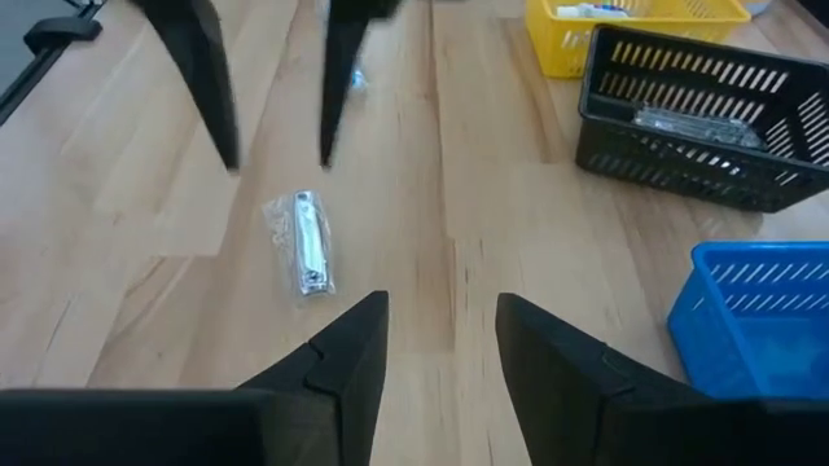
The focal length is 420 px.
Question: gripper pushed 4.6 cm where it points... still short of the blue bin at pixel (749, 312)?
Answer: yes

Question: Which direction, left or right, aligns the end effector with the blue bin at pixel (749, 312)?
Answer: Right for the blue bin at pixel (749, 312).

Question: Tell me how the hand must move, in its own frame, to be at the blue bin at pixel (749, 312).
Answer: Move the gripper 17.3 cm right, 6.2 cm down and 10.1 cm forward.

